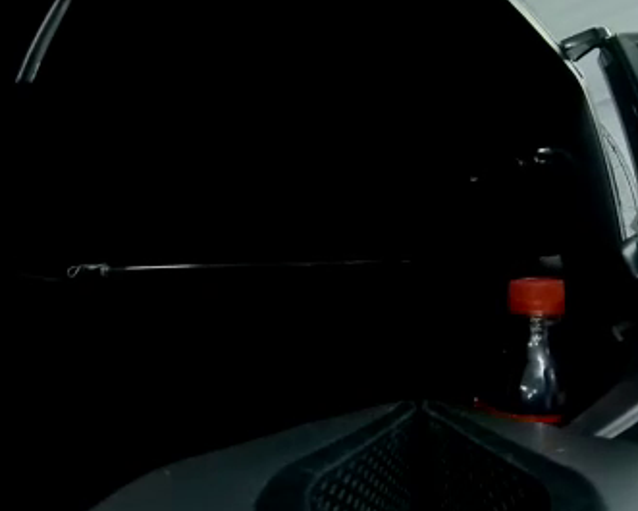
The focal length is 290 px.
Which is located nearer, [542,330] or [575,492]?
[575,492]

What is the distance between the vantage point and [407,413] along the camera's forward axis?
90 millimetres

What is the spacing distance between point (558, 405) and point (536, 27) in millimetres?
239

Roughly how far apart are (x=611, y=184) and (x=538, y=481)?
0.240 m

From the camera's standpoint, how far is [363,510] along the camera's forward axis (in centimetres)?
6.9

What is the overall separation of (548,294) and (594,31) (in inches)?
10.02

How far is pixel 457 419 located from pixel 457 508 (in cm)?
3.1

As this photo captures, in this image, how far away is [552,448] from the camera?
0.154ft

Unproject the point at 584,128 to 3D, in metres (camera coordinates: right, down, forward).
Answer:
(0.211, -0.114, 0.164)

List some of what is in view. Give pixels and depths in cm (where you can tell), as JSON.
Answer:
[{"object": "drink bottle", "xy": [536, 363], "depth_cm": 10.1}, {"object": "fridge", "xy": [224, 124]}]

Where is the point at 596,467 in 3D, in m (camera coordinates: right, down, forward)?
(0.058, 0.050, 0.036)

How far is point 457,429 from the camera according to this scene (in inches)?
2.86

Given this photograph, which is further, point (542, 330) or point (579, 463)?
point (542, 330)

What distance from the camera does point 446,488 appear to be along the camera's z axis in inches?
2.99

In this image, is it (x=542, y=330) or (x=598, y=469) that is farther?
(x=542, y=330)

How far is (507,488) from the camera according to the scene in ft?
0.161

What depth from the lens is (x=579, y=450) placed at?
4.2 centimetres

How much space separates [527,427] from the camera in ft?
0.198
